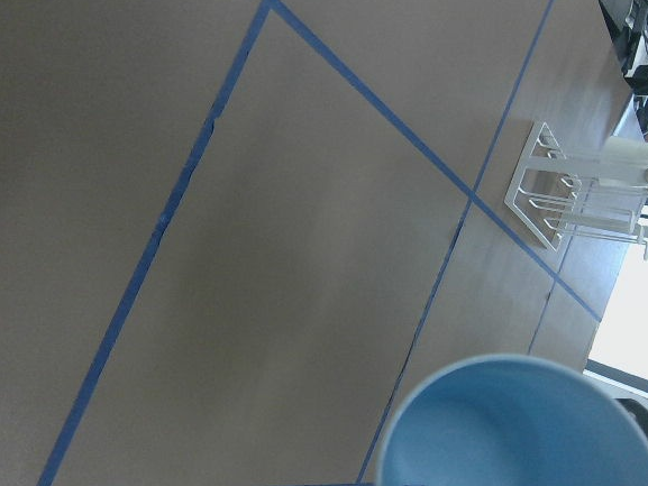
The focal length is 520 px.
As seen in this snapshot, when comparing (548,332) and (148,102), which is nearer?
(148,102)

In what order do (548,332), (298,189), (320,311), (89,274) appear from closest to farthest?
(89,274)
(298,189)
(320,311)
(548,332)

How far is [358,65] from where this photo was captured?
48.0cm

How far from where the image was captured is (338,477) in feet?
2.02

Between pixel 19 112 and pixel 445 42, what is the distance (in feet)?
1.42

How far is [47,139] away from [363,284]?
1.128 feet

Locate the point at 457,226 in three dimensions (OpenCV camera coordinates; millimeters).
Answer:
(173, -22, 676)

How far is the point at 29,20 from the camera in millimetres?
289

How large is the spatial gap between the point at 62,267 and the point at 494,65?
54.7 centimetres

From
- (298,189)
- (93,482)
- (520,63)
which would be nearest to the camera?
(93,482)

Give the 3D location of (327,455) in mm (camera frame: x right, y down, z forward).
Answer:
(4, 239, 590)

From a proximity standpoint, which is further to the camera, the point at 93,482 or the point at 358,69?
the point at 358,69

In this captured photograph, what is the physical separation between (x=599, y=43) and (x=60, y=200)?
0.88m

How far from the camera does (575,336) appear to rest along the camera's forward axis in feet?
3.79

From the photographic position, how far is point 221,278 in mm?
426

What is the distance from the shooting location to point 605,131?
0.99 meters

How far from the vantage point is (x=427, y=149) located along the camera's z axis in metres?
0.59

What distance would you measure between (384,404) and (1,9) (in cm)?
55.6

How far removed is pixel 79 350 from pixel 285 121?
0.23m

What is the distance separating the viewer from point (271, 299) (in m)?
0.47

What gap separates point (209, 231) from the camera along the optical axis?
1.337ft

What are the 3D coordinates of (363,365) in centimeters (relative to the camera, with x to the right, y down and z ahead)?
(4.5, 14.0, 59.9)

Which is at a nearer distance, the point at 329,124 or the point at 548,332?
the point at 329,124
